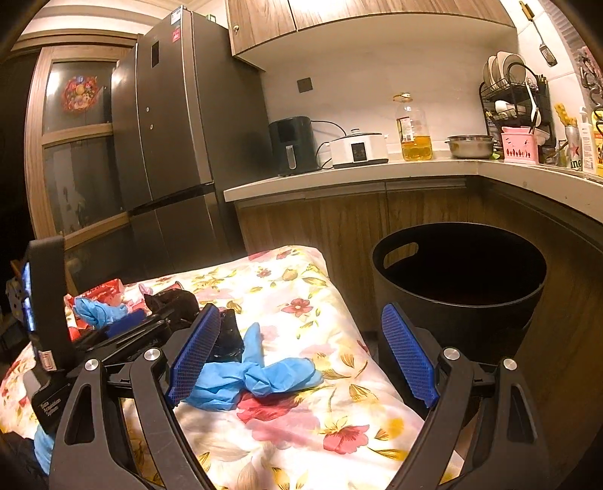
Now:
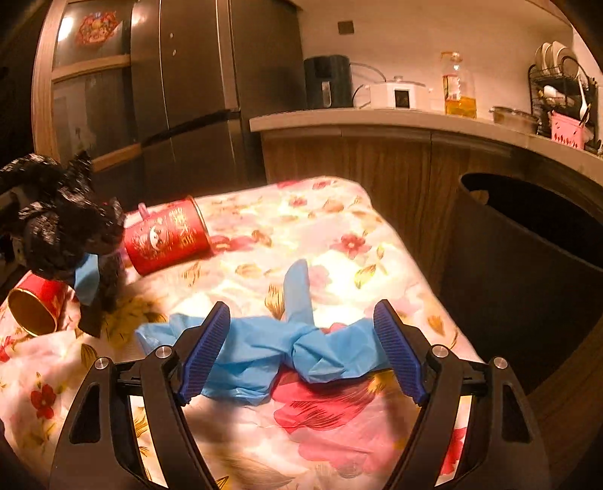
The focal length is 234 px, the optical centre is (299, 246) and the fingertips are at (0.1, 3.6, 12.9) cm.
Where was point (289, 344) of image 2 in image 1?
[242, 374]
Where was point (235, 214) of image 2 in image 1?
[214, 288]
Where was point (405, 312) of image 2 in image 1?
[325, 353]
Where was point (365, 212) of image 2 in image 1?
[314, 277]
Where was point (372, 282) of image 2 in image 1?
[308, 333]
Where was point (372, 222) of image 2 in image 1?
[317, 286]
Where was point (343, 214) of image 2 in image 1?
[296, 281]
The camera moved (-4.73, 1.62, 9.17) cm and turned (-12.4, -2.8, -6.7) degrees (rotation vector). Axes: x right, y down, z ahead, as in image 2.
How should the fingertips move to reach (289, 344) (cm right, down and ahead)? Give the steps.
Match in image 1: (242, 374)
Lens distortion: too large to triangulate
Estimated depth ≈ 11.6 cm
Right of the camera ≈ -0.6 cm
Down from the camera ≈ 5.2 cm
Offset = (right, down, depth) - fingertips = (-0.6, 5.2, 11.6) - (0.1, 3.6, 12.9) = (-0.7, 1.6, -1.3) cm
Between the fingers? maybe
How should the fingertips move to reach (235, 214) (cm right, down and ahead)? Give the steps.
Match in image 1: (214, 288)
Lens distortion: too large to triangulate
Estimated depth ≈ 34.2 cm
Right of the camera ≈ -9.7 cm
Down from the camera ≈ -4.9 cm
Offset = (right, down, depth) - fingertips = (-9.7, -4.9, 34.2) - (0.1, 3.6, 12.9) = (-9.8, -8.5, 21.3) cm
Between the fingers? no
